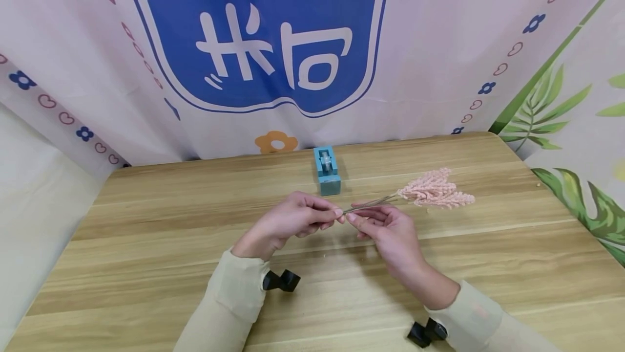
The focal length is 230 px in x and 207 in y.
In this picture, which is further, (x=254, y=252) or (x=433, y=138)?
(x=433, y=138)

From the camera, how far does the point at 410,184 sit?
36.3cm

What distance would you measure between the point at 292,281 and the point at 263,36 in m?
0.424

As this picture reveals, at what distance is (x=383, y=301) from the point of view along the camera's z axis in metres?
0.380

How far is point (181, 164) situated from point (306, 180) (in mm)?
331

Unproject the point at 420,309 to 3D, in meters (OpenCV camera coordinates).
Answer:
(0.159, 0.232, 0.370)

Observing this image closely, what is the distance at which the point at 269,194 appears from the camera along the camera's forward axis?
0.523 m

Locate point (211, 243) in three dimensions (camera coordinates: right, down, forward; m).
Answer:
(-0.206, 0.142, 0.449)

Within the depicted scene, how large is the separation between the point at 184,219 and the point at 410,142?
0.572 metres

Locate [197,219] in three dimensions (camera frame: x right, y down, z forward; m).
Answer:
(-0.254, 0.098, 0.486)

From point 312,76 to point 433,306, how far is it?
1.434 ft

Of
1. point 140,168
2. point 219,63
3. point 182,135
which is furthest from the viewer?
point 140,168

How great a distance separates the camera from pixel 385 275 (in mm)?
406

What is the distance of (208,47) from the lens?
0.371 meters

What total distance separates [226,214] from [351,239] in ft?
0.862

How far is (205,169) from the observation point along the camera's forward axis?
580 mm

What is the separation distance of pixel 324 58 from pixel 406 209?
1.171 feet

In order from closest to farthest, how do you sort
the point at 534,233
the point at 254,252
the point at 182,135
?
the point at 254,252
the point at 534,233
the point at 182,135

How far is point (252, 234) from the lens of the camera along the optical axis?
0.991ft

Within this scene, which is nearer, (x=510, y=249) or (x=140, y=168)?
(x=510, y=249)

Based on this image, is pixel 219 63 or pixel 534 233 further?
pixel 534 233

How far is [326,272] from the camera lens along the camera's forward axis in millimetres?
411

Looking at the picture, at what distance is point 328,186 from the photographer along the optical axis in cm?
48.1
